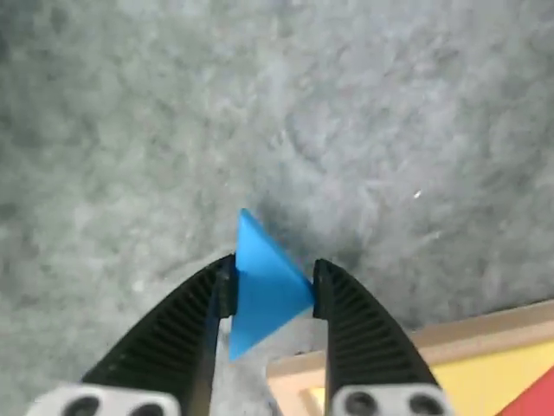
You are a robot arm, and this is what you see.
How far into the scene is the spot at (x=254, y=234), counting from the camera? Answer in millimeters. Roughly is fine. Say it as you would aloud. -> One hundred thirteen millimetres
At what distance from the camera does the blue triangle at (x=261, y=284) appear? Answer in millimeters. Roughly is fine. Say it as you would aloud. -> One hundred seventeen millimetres
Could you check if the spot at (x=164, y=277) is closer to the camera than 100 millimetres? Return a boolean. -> False
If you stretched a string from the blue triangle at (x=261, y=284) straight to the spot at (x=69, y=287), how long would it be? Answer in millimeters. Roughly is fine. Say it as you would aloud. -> Seventy-two millimetres
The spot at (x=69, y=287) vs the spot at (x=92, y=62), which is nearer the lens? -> The spot at (x=92, y=62)
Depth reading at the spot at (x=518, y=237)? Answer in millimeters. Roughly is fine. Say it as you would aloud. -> One hundred thirty millimetres
